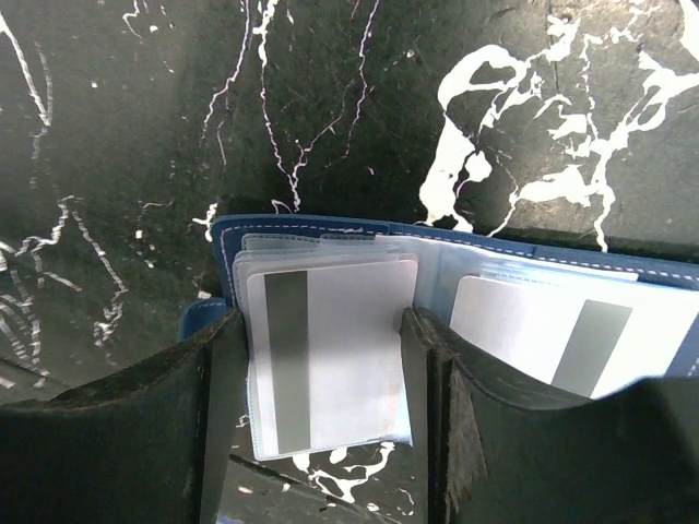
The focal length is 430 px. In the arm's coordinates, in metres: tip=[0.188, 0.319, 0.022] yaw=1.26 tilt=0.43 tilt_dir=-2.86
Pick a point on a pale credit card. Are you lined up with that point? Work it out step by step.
Pale credit card: pixel (350, 349)
Going straight down, the gripper lands at: (326, 314)
Error right in the image ~ 0.010 m
Error up in the image ~ -0.008 m
Image right, in the arm's axes = (cos(yaw), sin(yaw)) = (cos(1.26), sin(1.26)) = (0.306, 0.952)
Image up, in the arm's axes = (-sin(yaw), cos(yaw)) = (-0.952, 0.306)
Move = error right * image right + error up * image up = 0.010 * (0.306, 0.952) + (-0.008) * (-0.952, 0.306) = (0.011, 0.007) m
Target = tip + move = (0.188, 0.319) + (0.011, 0.007) = (0.199, 0.326) m
Distance to move = sqrt(0.011**2 + 0.007**2) = 0.013 m
Lined up (within 0.02 m)? 0.013 < 0.02, so yes
